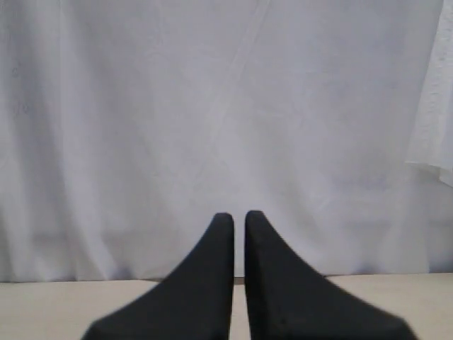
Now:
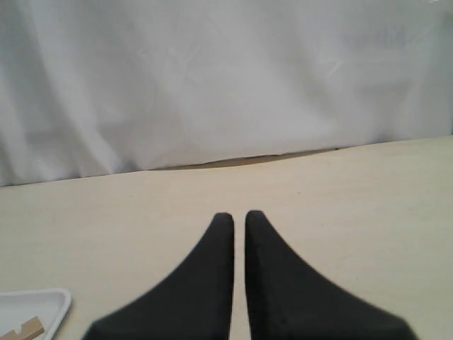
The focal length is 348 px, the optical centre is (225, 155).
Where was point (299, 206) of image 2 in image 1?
out of view
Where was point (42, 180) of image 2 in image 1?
[38, 280]
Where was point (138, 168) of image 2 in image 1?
[133, 277]
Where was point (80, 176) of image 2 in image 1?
[76, 279]
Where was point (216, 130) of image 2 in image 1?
hidden
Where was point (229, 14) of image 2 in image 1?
[234, 152]
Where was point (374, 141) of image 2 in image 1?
[360, 272]
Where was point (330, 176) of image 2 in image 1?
hidden
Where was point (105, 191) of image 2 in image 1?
[98, 301]
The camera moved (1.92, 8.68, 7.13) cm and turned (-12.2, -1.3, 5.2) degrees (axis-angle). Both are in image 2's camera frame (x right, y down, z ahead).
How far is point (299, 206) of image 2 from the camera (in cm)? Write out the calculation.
Match in image 1: out of view, so can't triangulate
Depth ~ 53.9 cm
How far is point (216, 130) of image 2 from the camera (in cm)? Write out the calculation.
Match in image 1: hidden, so can't triangulate
Depth ~ 68.0 cm
